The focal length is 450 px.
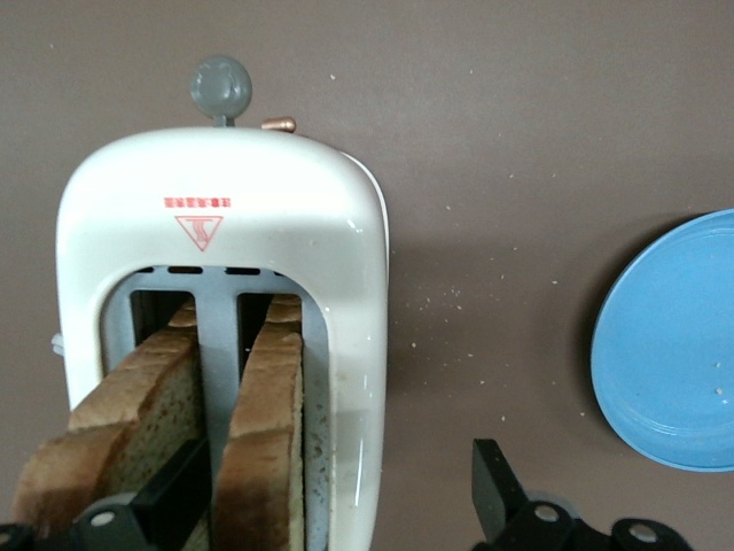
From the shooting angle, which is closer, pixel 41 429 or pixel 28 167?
pixel 28 167

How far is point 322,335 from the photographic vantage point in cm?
17.1

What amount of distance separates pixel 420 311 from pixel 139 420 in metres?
0.229

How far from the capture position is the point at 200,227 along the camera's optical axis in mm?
158

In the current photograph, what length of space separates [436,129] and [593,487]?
0.314 metres

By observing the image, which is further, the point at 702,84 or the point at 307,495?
the point at 702,84

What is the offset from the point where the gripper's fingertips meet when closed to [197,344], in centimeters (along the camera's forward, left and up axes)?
(1.2, 5.8, 3.7)

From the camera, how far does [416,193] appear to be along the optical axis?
1.035ft

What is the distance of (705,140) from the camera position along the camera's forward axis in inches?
12.05

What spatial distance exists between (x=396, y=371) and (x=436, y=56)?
8.92 inches

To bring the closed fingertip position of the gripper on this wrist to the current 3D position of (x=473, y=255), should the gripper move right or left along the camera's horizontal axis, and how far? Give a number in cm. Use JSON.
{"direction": "right", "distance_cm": 8.5}

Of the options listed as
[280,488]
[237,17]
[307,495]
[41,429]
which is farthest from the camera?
[41,429]

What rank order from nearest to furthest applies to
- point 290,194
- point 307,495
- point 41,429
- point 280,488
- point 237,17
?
point 280,488 → point 290,194 → point 307,495 → point 237,17 → point 41,429

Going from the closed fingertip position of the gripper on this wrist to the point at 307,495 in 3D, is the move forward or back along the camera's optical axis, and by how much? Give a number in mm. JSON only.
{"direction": "forward", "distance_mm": 22}

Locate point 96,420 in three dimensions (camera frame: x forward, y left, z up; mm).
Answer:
(129, 80, -41)

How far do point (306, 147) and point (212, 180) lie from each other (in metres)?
0.037

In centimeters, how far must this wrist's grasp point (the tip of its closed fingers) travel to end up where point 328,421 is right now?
1.5

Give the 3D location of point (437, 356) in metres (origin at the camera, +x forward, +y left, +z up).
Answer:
(0.342, -0.051, -0.058)

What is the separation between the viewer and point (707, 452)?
0.341 meters

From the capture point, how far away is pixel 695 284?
322mm

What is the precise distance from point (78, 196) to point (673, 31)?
35.9 centimetres

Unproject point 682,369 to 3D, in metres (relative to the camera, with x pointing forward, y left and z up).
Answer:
(0.336, -0.238, -0.068)

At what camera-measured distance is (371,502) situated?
187 mm

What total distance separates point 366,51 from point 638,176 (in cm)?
20.8

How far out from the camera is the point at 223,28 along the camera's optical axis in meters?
0.294

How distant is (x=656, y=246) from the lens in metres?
0.300

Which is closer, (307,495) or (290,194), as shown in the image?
(290,194)
